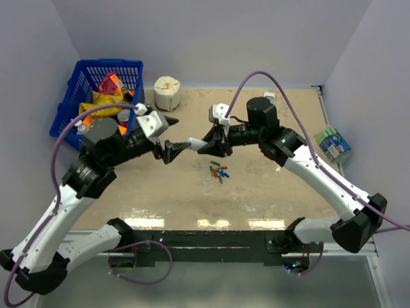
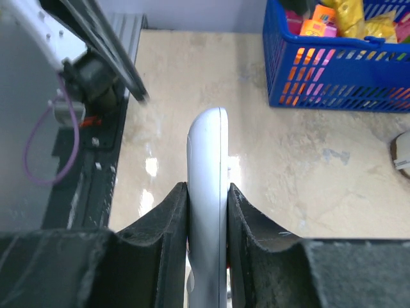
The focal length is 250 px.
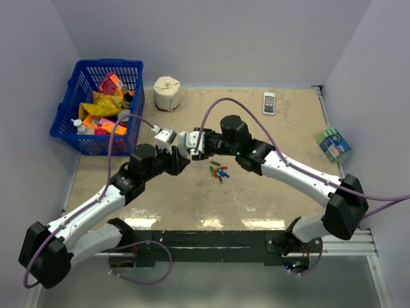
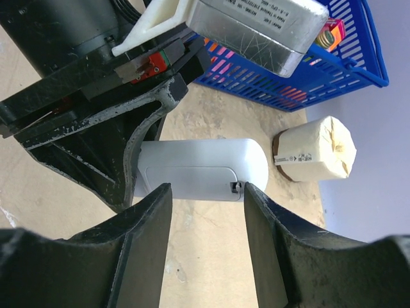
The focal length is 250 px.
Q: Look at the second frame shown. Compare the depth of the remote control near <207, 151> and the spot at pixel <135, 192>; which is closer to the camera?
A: Depth-wise, of the remote control near <207, 151> and the spot at pixel <135, 192>, the nearer is the remote control near <207, 151>.
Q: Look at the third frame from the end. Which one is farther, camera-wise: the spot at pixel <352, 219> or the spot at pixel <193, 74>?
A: Of the spot at pixel <352, 219> and the spot at pixel <193, 74>, the camera is farther from the spot at pixel <193, 74>.
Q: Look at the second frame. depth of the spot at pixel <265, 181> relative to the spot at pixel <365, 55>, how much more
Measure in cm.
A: Along the depth axis, the spot at pixel <265, 181> lies beyond the spot at pixel <365, 55> by 9.0 cm.
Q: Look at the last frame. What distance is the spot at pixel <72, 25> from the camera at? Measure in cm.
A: The spot at pixel <72, 25> sits 10.6 cm from the camera.
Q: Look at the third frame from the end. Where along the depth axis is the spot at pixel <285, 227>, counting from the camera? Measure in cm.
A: Measured from the camera, the spot at pixel <285, 227> is 44.7 cm away.
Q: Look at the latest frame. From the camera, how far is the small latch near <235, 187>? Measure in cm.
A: The depth of the small latch near <235, 187> is 15.0 cm.
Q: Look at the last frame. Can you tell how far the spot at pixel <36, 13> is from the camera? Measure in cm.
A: Seen from the camera, the spot at pixel <36, 13> lies at a depth of 10.3 cm.
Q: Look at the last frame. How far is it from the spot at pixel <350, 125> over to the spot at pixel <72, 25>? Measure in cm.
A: The distance separating the spot at pixel <350, 125> and the spot at pixel <72, 25> is roughly 62.3 cm.
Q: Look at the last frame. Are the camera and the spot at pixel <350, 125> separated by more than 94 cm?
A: No.
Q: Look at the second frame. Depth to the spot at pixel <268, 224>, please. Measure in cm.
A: The depth at the spot at pixel <268, 224> is 8.5 cm.
